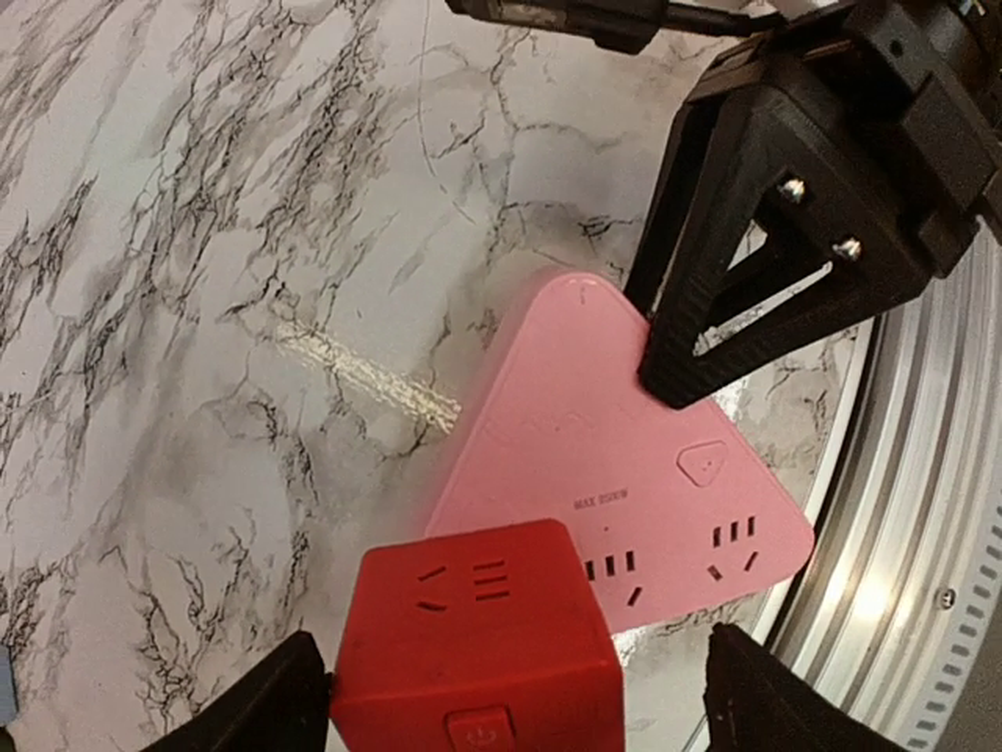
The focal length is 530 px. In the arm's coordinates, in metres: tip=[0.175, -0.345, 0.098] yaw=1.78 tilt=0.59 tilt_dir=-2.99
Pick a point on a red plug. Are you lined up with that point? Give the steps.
Red plug: pixel (478, 649)
Where the gripper would land: (515, 662)
Offset right in the image: about -0.007 m
Offset up in the image: about 0.001 m
Image right, in the arm's axes = (cos(yaw), sin(yaw)) = (cos(1.78), sin(1.78)) = (-0.208, 0.978)
Image up, in the arm's axes = (-sin(yaw), cos(yaw)) = (-0.978, -0.208)
Move = offset right * image right + offset up * image up = -0.007 * (-0.208, 0.978) + 0.001 * (-0.978, -0.208) = (0.000, -0.007) m
New position = tip + move = (0.175, -0.345) + (0.000, -0.007) = (0.175, -0.352) m
Distance to move = sqrt(0.000^2 + (-0.007)^2) = 0.007 m
Lined up (within 0.02 m)? 0.007 < 0.02, so yes
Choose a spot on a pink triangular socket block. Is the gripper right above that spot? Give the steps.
Pink triangular socket block: pixel (683, 525)
Where the gripper would land: (515, 662)
Offset right in the image: about 0.053 m
Offset up in the image: about 0.019 m
Image right, in the arm's axes = (cos(yaw), sin(yaw)) = (cos(1.78), sin(1.78)) = (-0.208, 0.978)
Image up, in the arm's axes = (-sin(yaw), cos(yaw)) = (-0.978, -0.208)
Move = offset right * image right + offset up * image up = 0.053 * (-0.208, 0.978) + 0.019 * (-0.978, -0.208) = (-0.030, 0.048) m
New position = tip + move = (0.175, -0.345) + (-0.030, 0.048) = (0.145, -0.297) m
Distance to move = sqrt((-0.030)^2 + 0.048^2) = 0.057 m
Lined up (within 0.02 m)? 0.057 >= 0.02, so no
